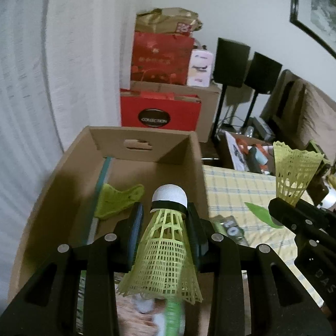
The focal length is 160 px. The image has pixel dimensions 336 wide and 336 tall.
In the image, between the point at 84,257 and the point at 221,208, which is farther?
the point at 221,208

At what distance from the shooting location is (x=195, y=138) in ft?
0.962

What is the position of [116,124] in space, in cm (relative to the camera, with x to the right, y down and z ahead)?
(-15.4, -13.0, 44.5)

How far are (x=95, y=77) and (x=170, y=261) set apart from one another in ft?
1.300

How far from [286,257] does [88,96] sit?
0.570 metres

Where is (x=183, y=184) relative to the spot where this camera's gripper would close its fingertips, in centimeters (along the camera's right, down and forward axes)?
(3.6, 0.0, 18.9)

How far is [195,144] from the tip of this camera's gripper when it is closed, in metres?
0.174

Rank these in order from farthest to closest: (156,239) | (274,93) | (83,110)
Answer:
(274,93)
(83,110)
(156,239)

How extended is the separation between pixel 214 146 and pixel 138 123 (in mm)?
382

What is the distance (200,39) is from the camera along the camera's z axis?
672mm

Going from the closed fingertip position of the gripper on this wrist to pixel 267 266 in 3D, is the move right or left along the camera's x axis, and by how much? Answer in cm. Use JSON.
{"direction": "right", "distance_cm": 5.0}

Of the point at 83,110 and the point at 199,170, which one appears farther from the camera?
the point at 83,110

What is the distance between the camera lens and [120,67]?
0.486m

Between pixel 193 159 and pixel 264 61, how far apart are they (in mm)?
806

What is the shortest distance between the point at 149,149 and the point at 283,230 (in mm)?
362

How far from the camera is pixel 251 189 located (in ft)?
1.135

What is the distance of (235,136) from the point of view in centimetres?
75.1

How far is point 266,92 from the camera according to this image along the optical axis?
71.6 cm

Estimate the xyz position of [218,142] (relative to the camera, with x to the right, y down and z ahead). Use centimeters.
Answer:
(28.8, -14.9, 87.3)

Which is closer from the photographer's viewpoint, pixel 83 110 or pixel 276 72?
pixel 83 110

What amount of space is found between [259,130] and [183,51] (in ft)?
2.365

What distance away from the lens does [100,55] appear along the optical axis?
0.281 metres

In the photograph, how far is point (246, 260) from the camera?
6.5 centimetres

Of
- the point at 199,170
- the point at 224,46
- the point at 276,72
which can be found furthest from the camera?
the point at 276,72

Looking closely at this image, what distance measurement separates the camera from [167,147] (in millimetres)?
332

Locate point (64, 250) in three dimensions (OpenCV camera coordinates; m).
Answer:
(-0.053, 0.043, 0.061)

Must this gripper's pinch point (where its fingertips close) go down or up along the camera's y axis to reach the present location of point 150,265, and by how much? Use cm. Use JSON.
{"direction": "down", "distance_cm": 1.8}
